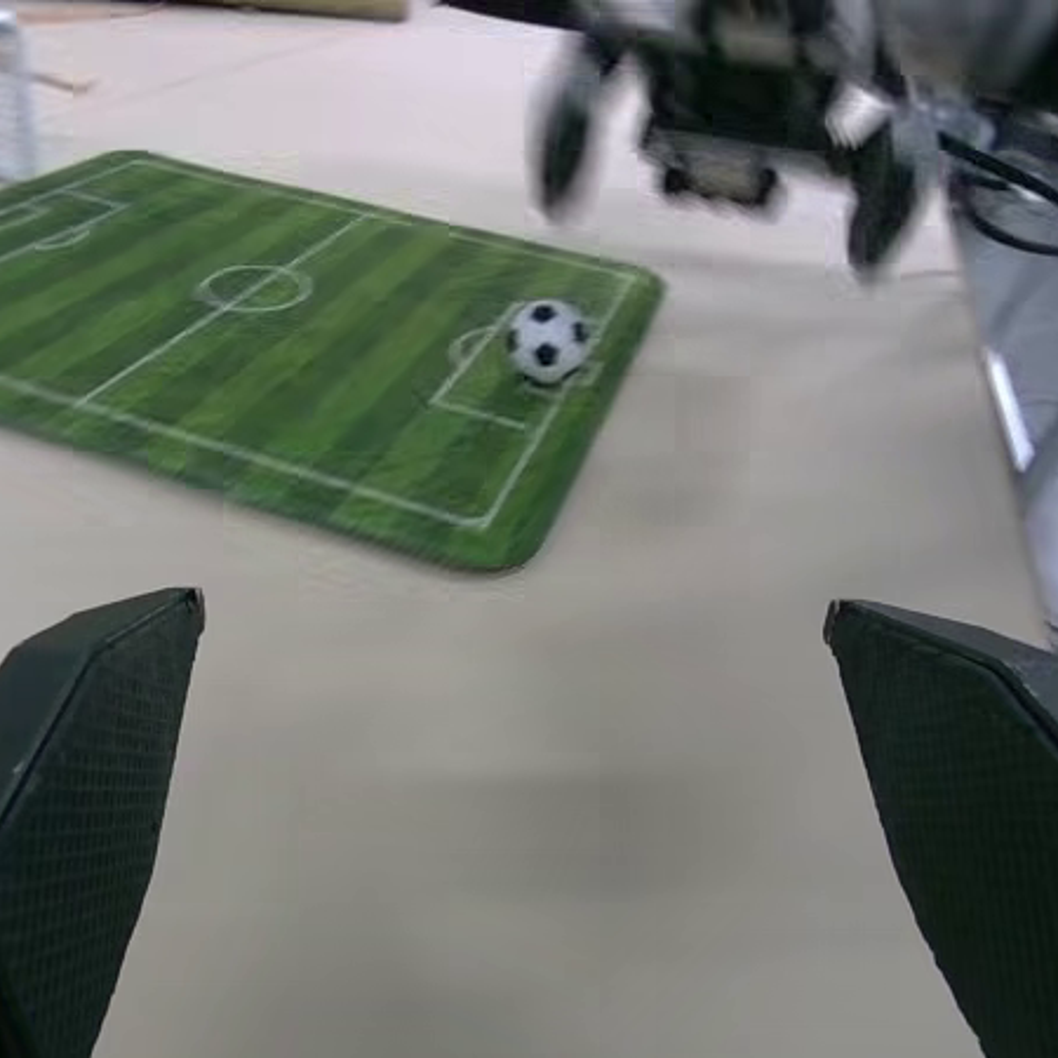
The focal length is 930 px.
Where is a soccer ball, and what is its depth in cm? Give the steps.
Pixel: (551, 330)
Opposite edges: (520, 308), (574, 371)
Size in the image = √((574 − 520)² + (371 − 308)²) = 83 px
Real size ≈ 2.4 cm
Depth = focal length × real size / size in the image = 930 × 2.4 / 83 = 26.9 cm
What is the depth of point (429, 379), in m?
0.251
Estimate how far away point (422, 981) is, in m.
0.119
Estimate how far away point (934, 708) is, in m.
0.082
